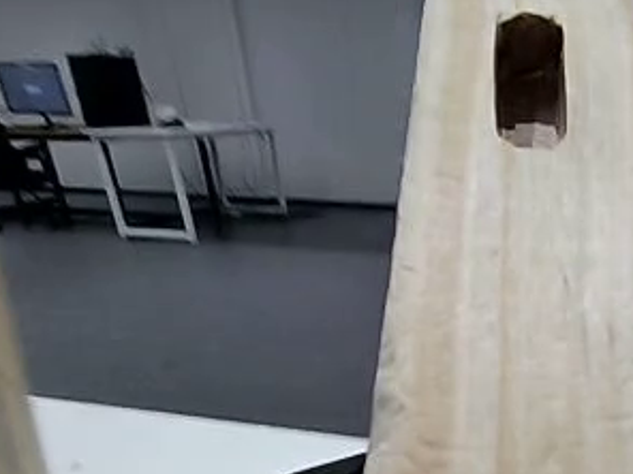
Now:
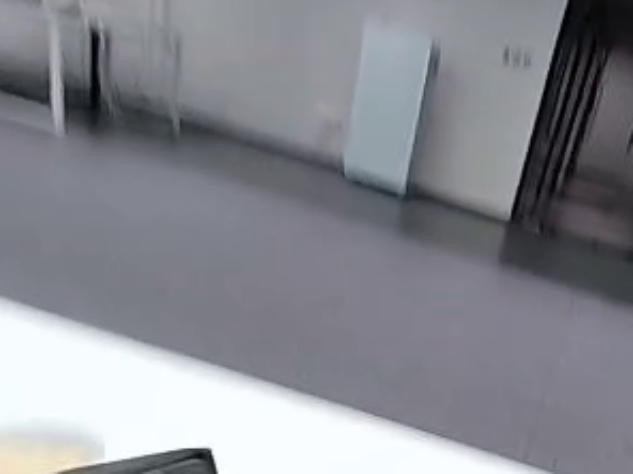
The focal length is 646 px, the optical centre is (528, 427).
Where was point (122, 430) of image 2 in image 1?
out of view
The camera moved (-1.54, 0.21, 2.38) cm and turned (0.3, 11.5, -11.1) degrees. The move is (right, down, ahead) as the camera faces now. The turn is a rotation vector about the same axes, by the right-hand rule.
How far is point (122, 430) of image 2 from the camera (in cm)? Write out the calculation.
In image 1: out of view, so can't triangulate
Depth: about 40.5 cm
